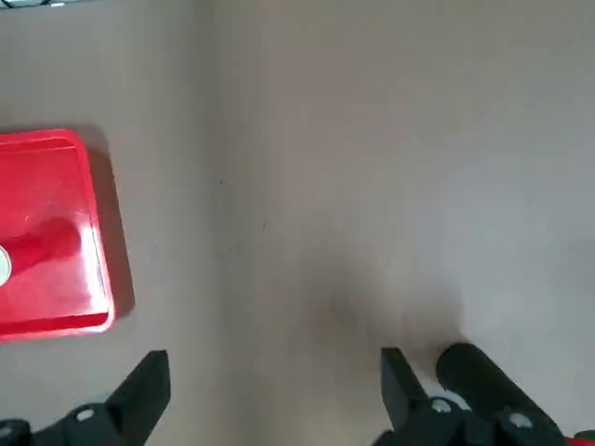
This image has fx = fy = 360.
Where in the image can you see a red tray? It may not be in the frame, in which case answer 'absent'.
(56,296)

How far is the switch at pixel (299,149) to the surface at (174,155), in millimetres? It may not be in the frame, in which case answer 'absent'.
absent

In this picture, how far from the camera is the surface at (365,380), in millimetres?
637

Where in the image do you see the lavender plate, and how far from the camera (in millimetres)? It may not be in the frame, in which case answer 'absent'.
absent

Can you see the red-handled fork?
No

